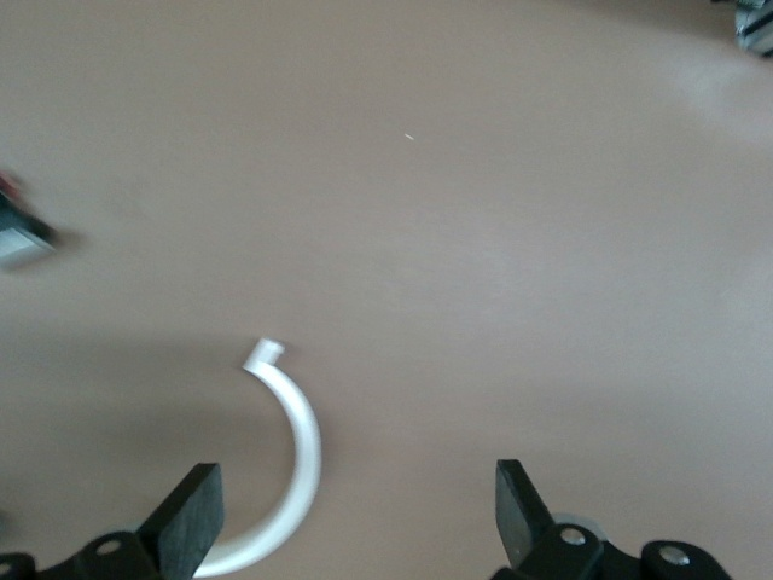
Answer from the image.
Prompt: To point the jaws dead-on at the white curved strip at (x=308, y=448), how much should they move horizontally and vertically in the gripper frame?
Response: Left 51 mm and down 67 mm

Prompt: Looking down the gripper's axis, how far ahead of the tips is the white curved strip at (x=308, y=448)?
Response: 177 mm

